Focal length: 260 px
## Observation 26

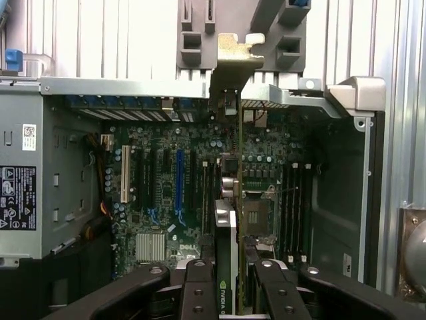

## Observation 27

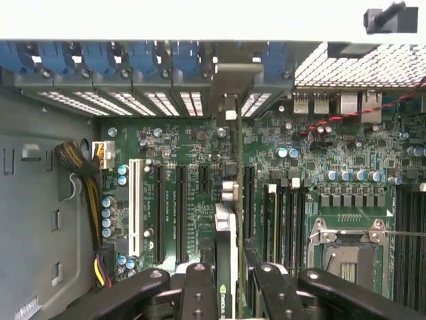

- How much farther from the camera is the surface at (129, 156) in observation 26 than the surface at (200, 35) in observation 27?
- 30.2 cm.
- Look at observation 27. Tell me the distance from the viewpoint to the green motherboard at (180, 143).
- About 23.9 cm.
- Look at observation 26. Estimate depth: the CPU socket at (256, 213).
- About 40.6 cm.
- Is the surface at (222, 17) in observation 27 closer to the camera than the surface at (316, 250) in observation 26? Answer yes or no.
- Yes.
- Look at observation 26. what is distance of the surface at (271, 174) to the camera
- About 40.3 cm.
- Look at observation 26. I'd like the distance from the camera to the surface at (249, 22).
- About 41.7 cm.
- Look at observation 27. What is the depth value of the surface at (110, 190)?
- About 23.9 cm.
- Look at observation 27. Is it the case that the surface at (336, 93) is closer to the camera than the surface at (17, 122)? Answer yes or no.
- No.
